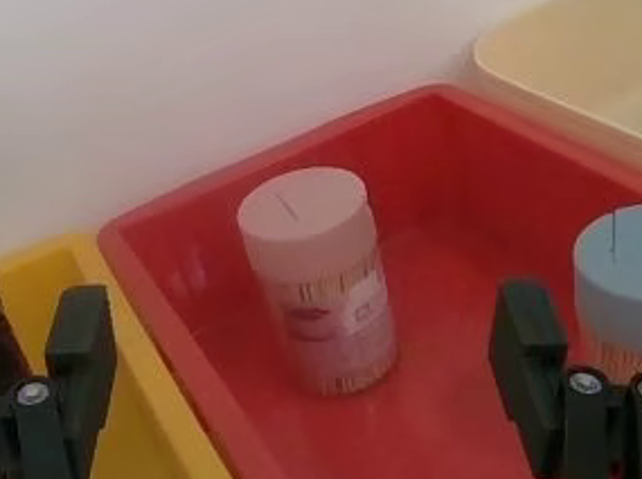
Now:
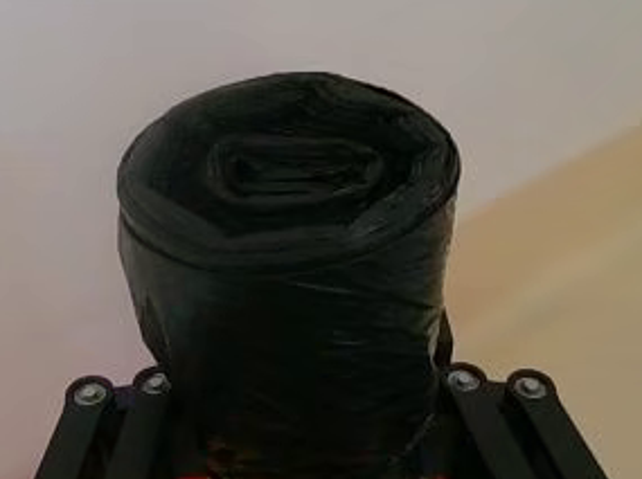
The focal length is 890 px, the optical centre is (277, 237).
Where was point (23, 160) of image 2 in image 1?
out of view
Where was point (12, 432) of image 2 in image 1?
[110, 152]
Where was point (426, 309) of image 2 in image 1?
on the gripper
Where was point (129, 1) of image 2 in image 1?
out of view
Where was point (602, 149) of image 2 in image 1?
out of view
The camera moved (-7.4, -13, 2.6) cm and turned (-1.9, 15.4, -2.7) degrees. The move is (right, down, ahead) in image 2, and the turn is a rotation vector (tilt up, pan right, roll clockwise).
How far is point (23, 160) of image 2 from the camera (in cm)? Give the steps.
In image 1: out of view, so can't triangulate
Estimated depth ≈ 29.4 cm
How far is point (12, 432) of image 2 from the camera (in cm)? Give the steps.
In image 1: (110, 152)
Lens distortion: small
Corrected for the turn = (110, 152) rotated by (1.9, -15.4, 2.7) degrees = (-153, 98)
Shift in y = 98 − 432 = -334 px
Pixels from centre = 98 − 237 = -139 px
Depth = (focal length × move down − pixels from centre × move ahead) / shift = (890 × (-13) − (-139) × 2.6) / (-334) = (-11570 − (-361.4)) / (-334) = -11208.6 / (-334) = 33.6 cm
